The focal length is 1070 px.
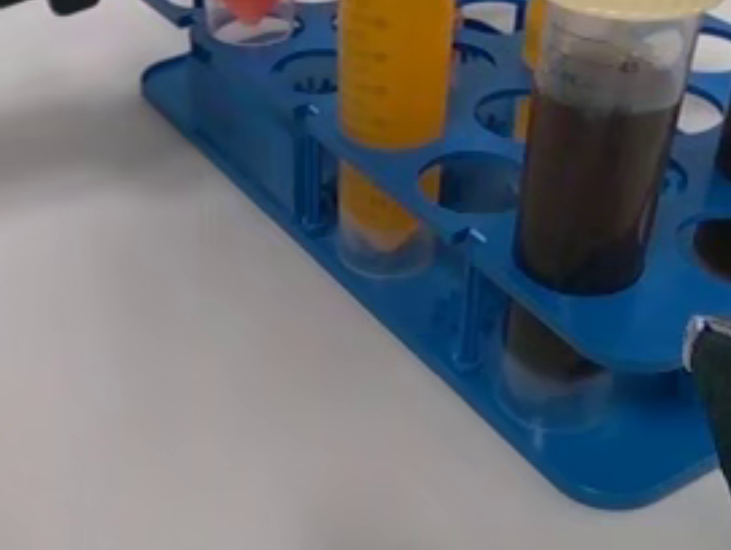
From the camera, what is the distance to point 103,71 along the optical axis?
41.0 cm

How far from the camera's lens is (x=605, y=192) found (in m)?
0.234

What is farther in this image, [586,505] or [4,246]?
[4,246]

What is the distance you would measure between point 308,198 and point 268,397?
2.85 inches

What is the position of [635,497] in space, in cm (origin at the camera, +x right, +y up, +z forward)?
(5.7, -4.8, 23.8)

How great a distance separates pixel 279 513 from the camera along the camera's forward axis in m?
0.234

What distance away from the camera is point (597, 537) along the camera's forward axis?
0.760ft

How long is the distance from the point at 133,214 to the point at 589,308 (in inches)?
6.04

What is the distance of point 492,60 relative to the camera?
0.319 meters

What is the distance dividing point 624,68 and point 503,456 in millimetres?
90

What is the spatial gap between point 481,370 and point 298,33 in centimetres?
13.5

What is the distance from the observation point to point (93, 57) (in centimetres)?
41.9

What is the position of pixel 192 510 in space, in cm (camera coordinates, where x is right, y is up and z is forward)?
(-3.8, -5.3, 23.3)

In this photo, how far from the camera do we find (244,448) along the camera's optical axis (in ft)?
0.820

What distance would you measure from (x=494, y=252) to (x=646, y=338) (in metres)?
0.040

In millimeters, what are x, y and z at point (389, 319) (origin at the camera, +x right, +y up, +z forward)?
(6, -12, 285)

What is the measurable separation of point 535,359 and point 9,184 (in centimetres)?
18.8

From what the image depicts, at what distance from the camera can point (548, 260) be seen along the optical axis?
243mm

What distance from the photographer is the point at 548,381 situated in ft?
0.822
